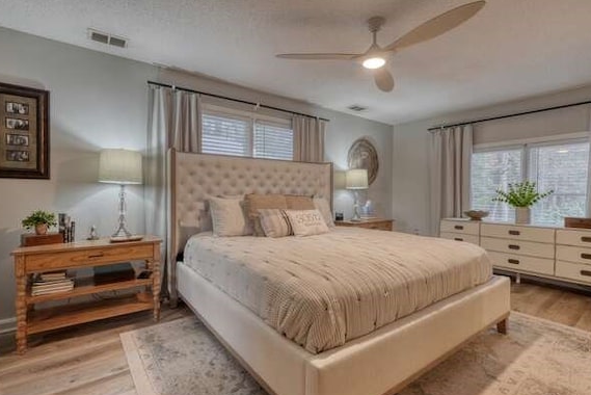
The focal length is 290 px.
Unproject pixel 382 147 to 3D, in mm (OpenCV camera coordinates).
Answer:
(1638, -948, 5591)

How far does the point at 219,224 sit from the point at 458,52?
282 centimetres

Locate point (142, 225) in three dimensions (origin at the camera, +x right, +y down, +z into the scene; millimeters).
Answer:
(-1615, 292, 3025)

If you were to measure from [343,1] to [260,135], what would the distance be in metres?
2.12

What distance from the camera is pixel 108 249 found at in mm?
2308

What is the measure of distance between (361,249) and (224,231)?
1.39 m

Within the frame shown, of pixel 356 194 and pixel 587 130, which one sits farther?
pixel 356 194

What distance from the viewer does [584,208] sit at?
380cm

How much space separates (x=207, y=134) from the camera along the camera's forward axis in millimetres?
3492

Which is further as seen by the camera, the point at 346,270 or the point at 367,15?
the point at 367,15

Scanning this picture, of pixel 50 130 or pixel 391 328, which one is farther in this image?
pixel 50 130

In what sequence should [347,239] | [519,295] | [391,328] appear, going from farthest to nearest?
[519,295]
[347,239]
[391,328]

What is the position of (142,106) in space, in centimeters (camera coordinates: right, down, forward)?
(-160, -95, 301)

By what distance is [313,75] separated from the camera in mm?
3359

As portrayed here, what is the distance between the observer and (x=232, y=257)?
2.02m

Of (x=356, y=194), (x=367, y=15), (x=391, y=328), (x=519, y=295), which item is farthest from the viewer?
(x=356, y=194)

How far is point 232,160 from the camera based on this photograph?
11.2 feet

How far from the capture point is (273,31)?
245cm

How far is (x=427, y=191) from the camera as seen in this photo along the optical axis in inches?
206

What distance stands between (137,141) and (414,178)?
4.53 meters

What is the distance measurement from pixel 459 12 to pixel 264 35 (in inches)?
58.8

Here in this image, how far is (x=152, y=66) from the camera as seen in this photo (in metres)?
3.07

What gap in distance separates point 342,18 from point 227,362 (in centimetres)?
263
